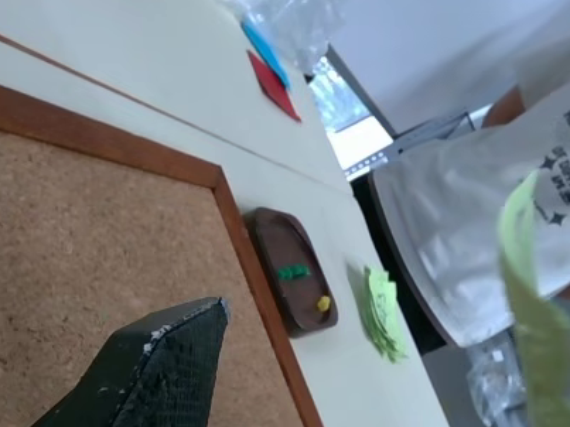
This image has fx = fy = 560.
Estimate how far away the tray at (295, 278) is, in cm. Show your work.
Actual span ~ 8.8 cm
Endpoints: (268, 208), (317, 332)
Apparent span = sqrt((317 - 268)**2 + (332 - 208)**2) = 133 px
Distance = focal length * actual span / apparent span = 560 * 8.8 / 133 = 37.1 cm
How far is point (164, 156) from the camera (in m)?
0.271
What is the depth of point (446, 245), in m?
0.909
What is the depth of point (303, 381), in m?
0.314
